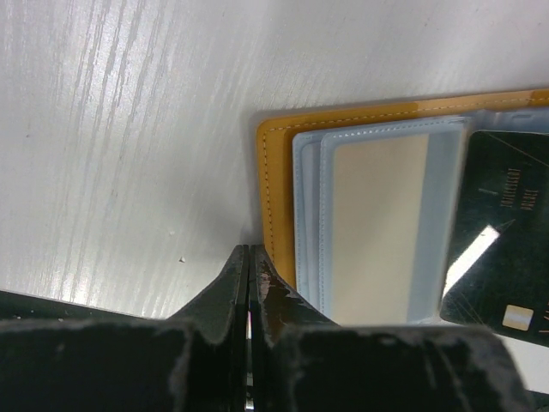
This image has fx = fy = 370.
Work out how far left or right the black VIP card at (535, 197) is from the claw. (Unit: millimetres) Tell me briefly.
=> Looks like 101 mm to the right.
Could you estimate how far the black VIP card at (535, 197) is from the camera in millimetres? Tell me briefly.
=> Estimated at 129 mm.
